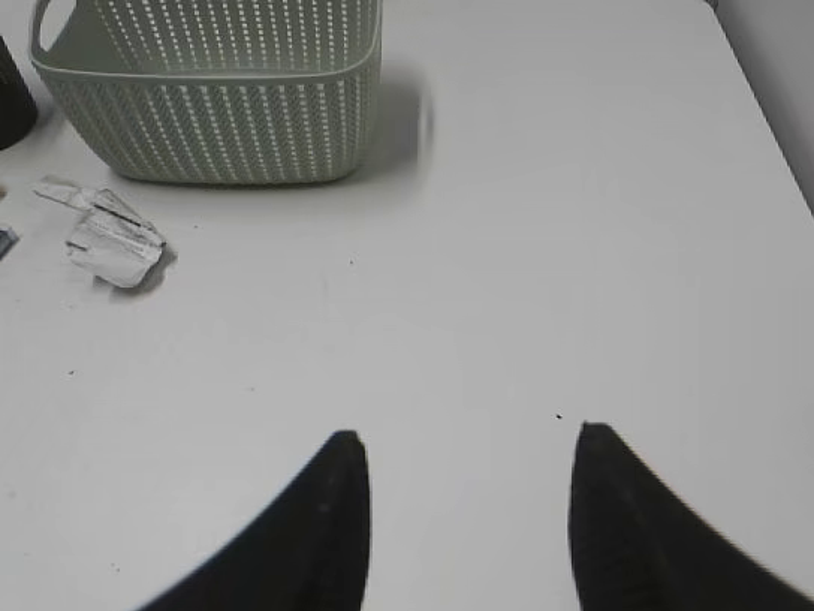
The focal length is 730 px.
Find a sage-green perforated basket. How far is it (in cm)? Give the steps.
Position in the image: (208, 90)
Edges: (51, 92), (374, 92)
Apparent size = 374 − 51 = 323 px
True size ≈ 18.7 cm
Distance from the camera = focal length × true size ÷ apparent size = 730 × 18.7 ÷ 323 = 42.3 cm
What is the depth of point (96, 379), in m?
0.40
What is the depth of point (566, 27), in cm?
63.3
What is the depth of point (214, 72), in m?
0.56
